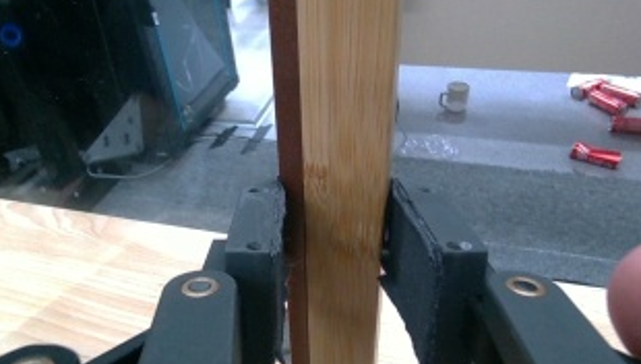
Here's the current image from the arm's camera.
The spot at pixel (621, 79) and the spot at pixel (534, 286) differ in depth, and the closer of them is the spot at pixel (534, 286).
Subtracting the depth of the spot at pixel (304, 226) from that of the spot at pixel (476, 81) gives 1.98 metres.
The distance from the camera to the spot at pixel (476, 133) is 1.75 metres.
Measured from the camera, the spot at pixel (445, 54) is 1.44 metres away.
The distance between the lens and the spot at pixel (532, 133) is 1.72 metres.
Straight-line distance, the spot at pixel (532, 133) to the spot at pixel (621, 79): 0.58 metres.
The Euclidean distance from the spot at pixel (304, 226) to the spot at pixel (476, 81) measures 2.16 metres.
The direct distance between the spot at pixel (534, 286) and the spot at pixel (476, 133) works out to 1.78 metres.
